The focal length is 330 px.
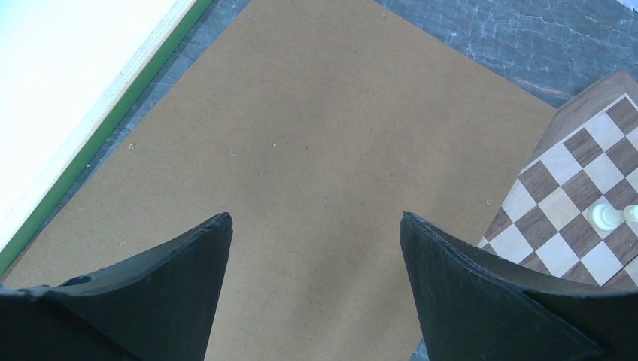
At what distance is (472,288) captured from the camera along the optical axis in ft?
0.262

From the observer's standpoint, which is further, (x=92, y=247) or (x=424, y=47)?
(x=424, y=47)

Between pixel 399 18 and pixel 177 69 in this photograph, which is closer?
pixel 177 69

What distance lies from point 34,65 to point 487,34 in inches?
17.69

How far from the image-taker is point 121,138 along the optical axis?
29.0cm

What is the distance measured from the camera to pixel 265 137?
293mm

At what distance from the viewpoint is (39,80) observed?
29.2cm

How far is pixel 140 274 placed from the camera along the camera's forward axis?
0.256ft

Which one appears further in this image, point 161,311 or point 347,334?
point 347,334

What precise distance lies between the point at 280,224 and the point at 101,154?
0.562 ft

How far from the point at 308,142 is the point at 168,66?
0.153m

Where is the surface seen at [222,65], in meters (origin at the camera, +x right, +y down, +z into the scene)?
(-0.090, -0.110, 0.306)

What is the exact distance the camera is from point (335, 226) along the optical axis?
0.277 metres

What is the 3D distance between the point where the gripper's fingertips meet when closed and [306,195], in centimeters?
13.3

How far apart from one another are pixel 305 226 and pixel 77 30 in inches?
11.16

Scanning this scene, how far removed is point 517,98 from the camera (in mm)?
304

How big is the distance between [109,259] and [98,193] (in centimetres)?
5.8

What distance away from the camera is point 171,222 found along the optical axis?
0.274 metres

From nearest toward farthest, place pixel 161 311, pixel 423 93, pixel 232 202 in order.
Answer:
pixel 161 311
pixel 232 202
pixel 423 93

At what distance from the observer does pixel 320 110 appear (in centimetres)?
30.1

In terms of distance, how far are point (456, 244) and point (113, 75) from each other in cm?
32.8

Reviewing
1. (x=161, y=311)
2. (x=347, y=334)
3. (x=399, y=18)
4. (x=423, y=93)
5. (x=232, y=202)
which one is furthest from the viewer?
(x=399, y=18)

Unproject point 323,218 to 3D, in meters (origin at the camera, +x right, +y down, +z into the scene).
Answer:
(0.005, 0.031, 0.278)

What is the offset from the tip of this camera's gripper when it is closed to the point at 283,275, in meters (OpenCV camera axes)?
(-0.027, 0.060, 0.118)

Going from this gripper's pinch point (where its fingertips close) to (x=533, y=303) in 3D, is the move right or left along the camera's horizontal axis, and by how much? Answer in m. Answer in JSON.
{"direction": "right", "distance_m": 0.040}

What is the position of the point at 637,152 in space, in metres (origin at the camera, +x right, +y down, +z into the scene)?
(0.310, -0.029, 0.312)

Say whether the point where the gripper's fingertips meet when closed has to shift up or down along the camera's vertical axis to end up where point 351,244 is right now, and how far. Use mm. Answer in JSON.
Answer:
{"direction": "down", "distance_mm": 35}
